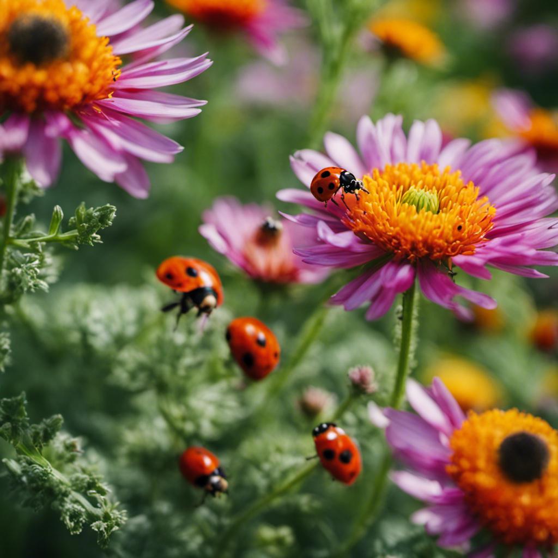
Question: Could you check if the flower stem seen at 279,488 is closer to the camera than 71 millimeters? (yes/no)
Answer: no

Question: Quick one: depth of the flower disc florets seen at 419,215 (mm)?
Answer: 108

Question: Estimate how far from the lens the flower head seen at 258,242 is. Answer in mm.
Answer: 134

